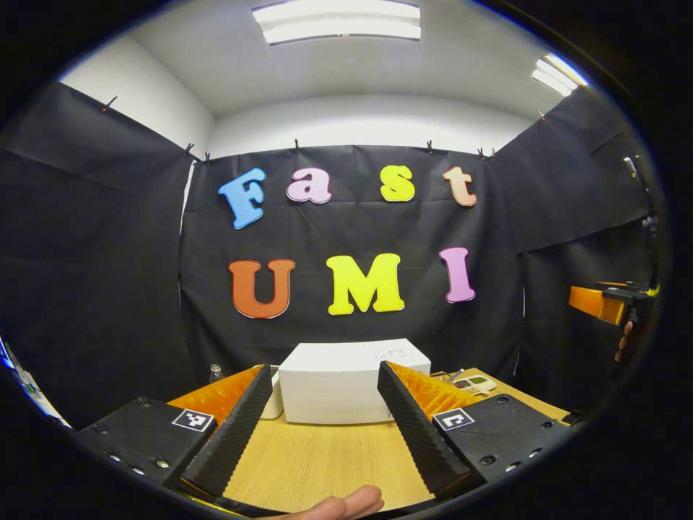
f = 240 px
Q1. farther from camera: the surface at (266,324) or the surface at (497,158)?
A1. The surface at (497,158).

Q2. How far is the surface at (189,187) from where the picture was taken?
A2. Around 0.974 m.

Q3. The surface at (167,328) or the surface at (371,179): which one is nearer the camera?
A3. The surface at (167,328).

